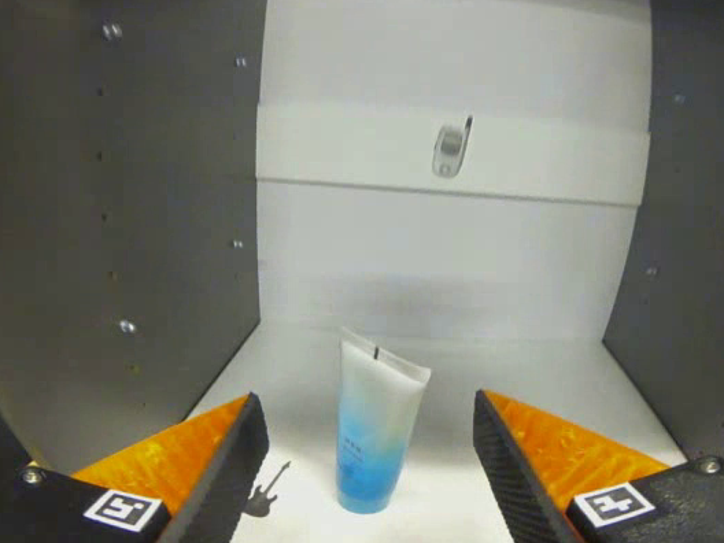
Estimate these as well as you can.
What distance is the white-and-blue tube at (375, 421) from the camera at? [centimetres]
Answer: roughly 17.9 cm
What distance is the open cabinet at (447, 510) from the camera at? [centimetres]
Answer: roughly 22.0 cm
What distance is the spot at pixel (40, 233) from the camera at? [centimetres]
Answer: roughly 14.4 cm
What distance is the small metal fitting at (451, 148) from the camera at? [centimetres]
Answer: roughly 34.9 cm
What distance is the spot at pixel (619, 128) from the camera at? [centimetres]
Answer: roughly 32.2 cm
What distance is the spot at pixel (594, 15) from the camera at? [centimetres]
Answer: roughly 28.7 cm
